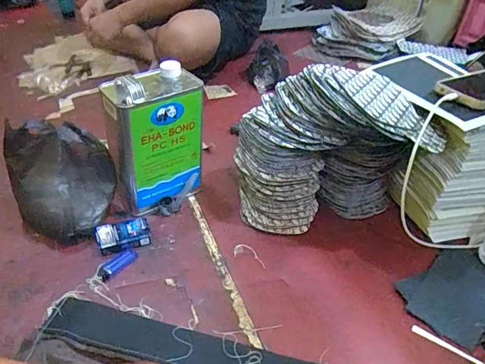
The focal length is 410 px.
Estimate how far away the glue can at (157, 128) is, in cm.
78.7
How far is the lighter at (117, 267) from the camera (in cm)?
70.3
